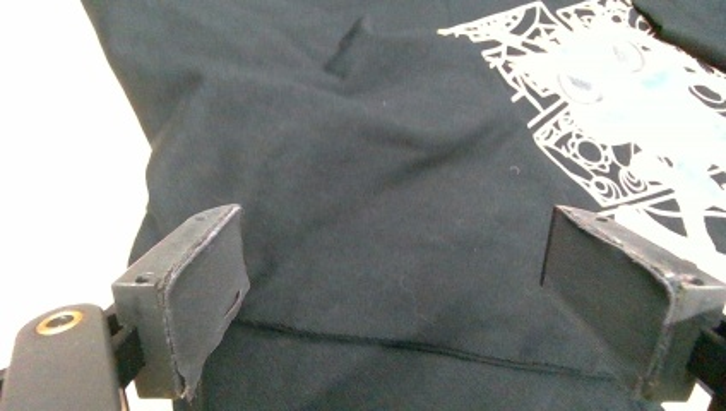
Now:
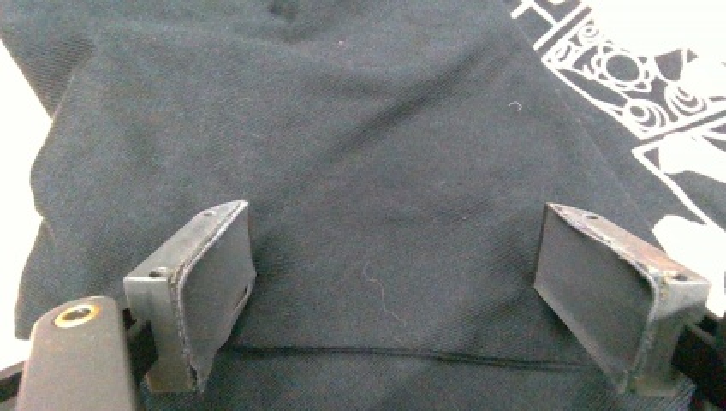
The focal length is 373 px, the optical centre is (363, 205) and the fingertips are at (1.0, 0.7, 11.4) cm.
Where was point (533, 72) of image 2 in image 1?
[528, 146]
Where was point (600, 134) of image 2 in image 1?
[574, 199]
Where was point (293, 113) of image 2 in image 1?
[350, 153]
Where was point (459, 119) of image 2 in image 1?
[473, 174]
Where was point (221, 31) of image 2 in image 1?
[286, 80]
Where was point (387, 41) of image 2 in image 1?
[420, 108]
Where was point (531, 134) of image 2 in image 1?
[526, 192]
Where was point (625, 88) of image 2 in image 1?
[591, 166]
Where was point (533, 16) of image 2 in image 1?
[526, 103]
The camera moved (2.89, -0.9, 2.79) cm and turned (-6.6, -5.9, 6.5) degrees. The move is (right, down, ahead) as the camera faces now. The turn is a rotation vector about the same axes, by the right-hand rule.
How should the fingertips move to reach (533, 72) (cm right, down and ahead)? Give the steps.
In image 1: (528, 146)
Lens distortion: small
Corrected for the turn = (528, 146) rotated by (6.6, 5.9, -6.5) degrees = (571, 74)
Shift in x = 571 − 533 = 38 px
Pixels from centre = 571 − 363 = 208 px
Depth = (focal length × move right − pixels from centre × move ahead) ÷ shift = (373 × 2.89 − 208 × 2.79) ÷ 38 = (1077.97 − 580.32) ÷ 38 = 497.65 ÷ 38 = 13.1 cm
Right of the camera = (x − centre x) × depth ÷ focal length = (533 − 363) × 13.1 ÷ 373 = 6.0 cm
Down from the camera = (y − centre y) × depth ÷ focal length = (72 − 205) × 13.1 ÷ 373 = -4.7 cm
Offset = (right, down, depth) − fingertips = (6.0, -4.7, 13.1) − (1.0, 0.7, 11.4) = (5.0, -5.4, 1.7) cm
Between the fingers? no
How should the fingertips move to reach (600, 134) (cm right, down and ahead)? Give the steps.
In image 1: (574, 199)
Lens distortion: small
Corrected for the turn = (574, 199) rotated by (6.6, 5.9, -6.5) degrees = (626, 126)
Shift in x = 626 − 600 = 26 px
Pixels from centre = 626 − 363 = 263 px
Depth = (focal length × move right − pixels from centre × move ahead) ÷ shift = (373 × 2.89 − 263 × 2.79) ÷ 26 = (1077.97 − 733.77) ÷ 26 = 344.2 ÷ 26 = 13.2 cm
Right of the camera = (x − centre x) × depth ÷ focal length = (600 − 363) × 13.2 ÷ 373 = 8.4 cm
Down from the camera = (y − centre y) × depth ÷ focal length = (134 − 205) × 13.2 ÷ 373 = -2.5 cm
Offset = (right, down, depth) − fingertips = (8.4, -2.5, 13.2) − (1.0, 0.7, 11.4) = (7.4, -3.2, 1.8) cm
Between the fingers? no
